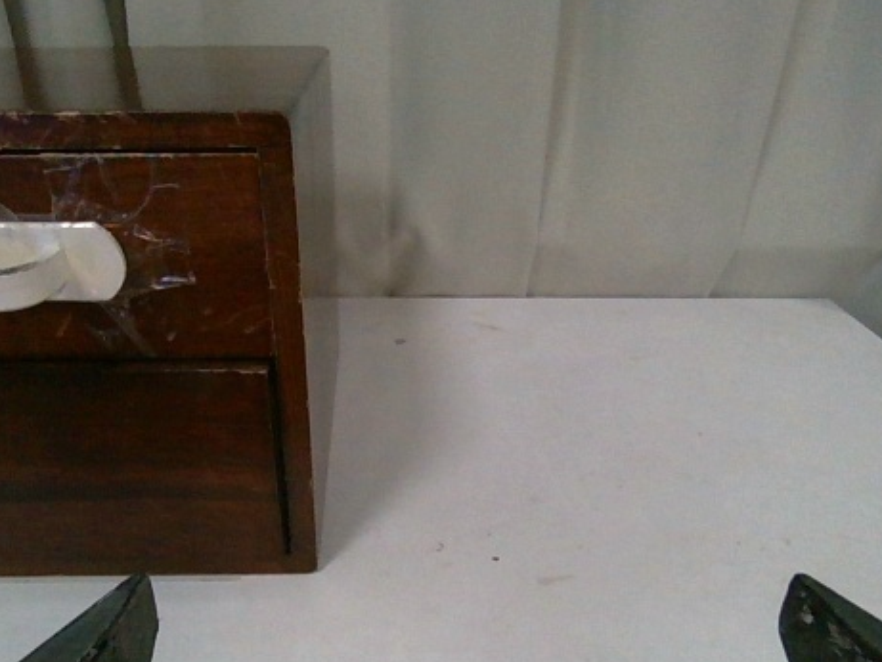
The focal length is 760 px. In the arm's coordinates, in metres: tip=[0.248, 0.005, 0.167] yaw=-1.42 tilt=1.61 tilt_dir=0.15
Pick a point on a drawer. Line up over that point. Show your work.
Drawer: pixel (190, 190)
Where the gripper would land: below the picture
Offset right in the picture ≈ -0.081 m
Offset up in the picture ≈ 0.200 m
Picture right, in the arm's axes = (cos(yaw), sin(yaw)) = (cos(-1.42), sin(-1.42)) = (0.150, -0.989)
Picture up, in the arm's axes = (-sin(yaw), cos(yaw)) = (0.989, 0.150)
Move = offset right × picture right + offset up × picture up = -0.081 × (0.150, -0.989) + 0.200 × (0.989, 0.150) = (0.186, 0.110) m
New position = tip + move = (0.248, 0.005) + (0.186, 0.110) = (0.434, 0.115) m
Distance to move = √(0.186² + 0.110²) = 0.216 m
Lined up to begin with (within 0.02 m)? 0.216 ≥ 0.02, so no
